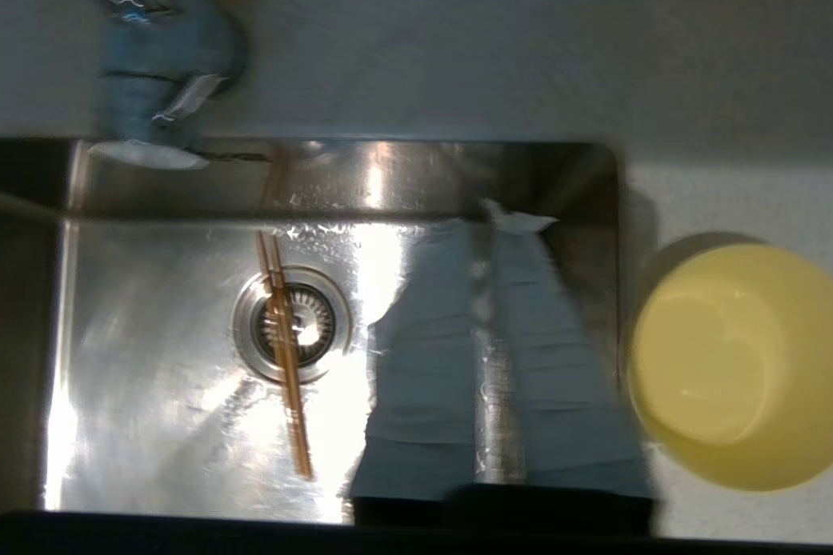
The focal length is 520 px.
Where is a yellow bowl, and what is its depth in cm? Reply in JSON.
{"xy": [751, 364], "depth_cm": 30.9}
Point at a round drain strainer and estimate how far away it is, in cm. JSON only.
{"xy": [321, 320], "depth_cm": 52.5}
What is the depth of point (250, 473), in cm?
51.3
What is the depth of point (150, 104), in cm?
24.0
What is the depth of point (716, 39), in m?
0.327
